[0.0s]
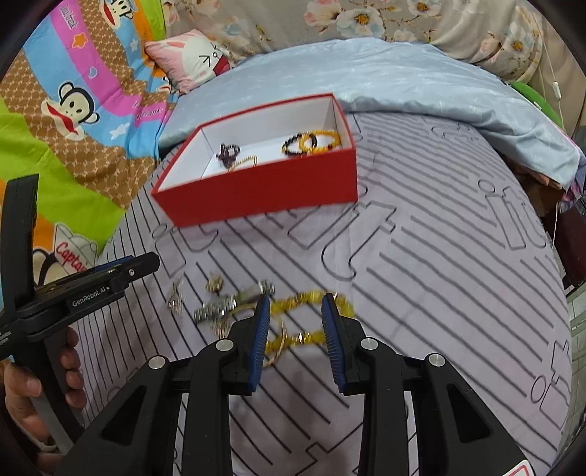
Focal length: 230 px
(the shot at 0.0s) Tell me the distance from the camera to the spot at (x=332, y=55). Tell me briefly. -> The spot at (x=332, y=55) sits about 64.0 cm away.
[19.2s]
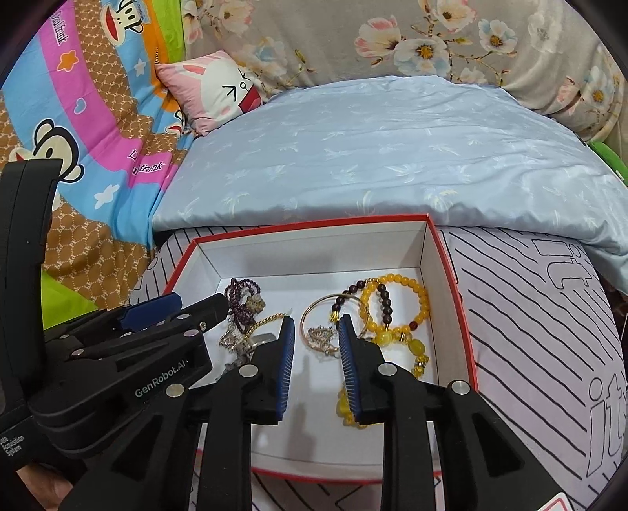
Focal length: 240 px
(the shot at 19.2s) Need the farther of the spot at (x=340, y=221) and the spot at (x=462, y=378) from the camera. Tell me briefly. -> The spot at (x=340, y=221), I'd say.
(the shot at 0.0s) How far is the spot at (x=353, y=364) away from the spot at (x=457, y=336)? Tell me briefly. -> Estimated: 13.0 cm.
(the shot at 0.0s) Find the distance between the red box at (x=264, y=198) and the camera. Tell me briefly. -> Looks like 23.0 cm.
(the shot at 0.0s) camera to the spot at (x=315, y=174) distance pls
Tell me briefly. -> The camera is 20.3 cm from the spot at (x=315, y=174).
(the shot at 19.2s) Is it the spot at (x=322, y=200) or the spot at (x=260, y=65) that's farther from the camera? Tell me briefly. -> Farther: the spot at (x=260, y=65)
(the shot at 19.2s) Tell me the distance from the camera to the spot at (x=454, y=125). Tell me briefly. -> 39.0 cm, roughly.
